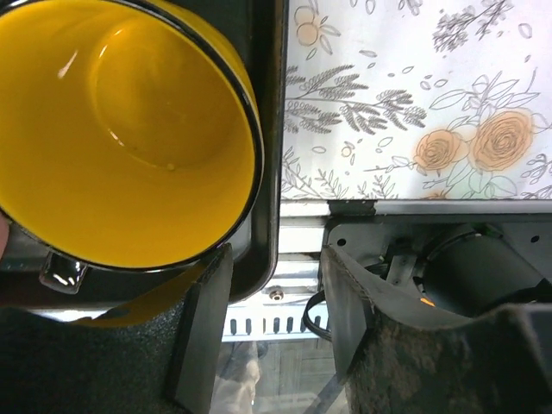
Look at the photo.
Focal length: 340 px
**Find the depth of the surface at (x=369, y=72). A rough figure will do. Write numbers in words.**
Seven inches.

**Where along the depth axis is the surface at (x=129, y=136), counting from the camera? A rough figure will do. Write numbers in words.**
Seven inches.

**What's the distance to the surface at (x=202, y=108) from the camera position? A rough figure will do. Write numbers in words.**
Seven inches.

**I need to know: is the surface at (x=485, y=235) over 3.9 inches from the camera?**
Yes.

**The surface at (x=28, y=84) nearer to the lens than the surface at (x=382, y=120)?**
Yes.

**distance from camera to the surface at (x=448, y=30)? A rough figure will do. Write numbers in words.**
Seven inches.

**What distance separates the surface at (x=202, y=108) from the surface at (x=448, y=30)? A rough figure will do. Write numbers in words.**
Five inches.

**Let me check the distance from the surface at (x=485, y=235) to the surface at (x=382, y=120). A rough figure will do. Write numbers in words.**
Four inches.

